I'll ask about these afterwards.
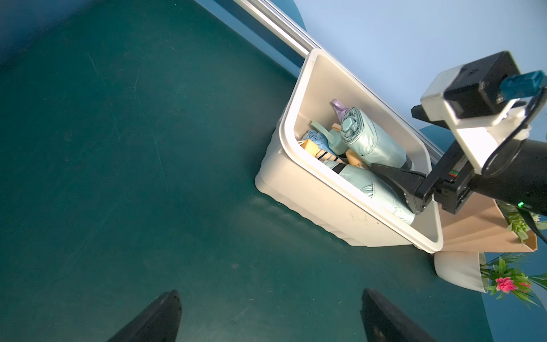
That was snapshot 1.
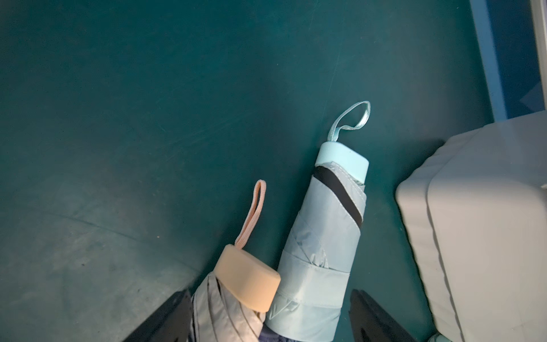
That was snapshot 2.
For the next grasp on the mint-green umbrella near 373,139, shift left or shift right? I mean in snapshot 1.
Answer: right
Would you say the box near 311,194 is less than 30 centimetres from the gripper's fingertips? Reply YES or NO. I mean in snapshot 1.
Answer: YES
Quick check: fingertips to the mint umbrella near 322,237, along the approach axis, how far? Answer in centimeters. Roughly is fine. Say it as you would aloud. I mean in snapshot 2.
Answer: five centimetres
